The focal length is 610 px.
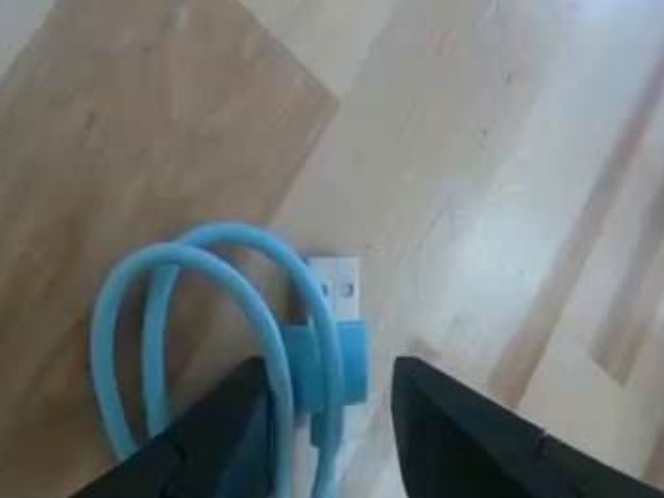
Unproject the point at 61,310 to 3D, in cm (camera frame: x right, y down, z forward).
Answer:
(-3.6, 0.8, 7.8)

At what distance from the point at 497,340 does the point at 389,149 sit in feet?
0.170

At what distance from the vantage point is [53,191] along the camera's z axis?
0.078 meters

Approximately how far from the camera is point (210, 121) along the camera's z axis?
0.090 metres

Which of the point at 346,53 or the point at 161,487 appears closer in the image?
the point at 161,487

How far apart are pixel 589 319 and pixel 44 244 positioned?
129 millimetres

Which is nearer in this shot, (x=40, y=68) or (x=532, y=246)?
(x=40, y=68)

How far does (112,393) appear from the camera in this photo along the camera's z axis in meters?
0.082

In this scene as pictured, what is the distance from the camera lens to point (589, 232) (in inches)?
5.90

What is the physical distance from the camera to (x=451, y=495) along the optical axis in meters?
0.079

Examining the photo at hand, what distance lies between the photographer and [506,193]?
13.0 cm

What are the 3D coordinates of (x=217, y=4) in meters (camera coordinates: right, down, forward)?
(-0.017, -0.035, 0.089)

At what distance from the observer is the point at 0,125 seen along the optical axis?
0.242 ft

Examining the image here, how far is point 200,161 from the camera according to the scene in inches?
3.53

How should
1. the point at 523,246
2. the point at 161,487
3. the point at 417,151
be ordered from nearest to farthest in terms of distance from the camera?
the point at 161,487 < the point at 417,151 < the point at 523,246

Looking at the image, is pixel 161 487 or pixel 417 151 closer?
pixel 161 487

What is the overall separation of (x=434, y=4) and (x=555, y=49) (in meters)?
0.035

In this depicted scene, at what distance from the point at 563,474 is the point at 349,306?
0.156ft

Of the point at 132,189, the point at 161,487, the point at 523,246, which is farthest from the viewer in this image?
the point at 523,246

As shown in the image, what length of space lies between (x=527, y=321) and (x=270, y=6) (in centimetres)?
8.9

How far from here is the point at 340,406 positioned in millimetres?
96

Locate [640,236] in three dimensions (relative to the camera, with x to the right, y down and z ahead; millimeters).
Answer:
(78, -3, 163)
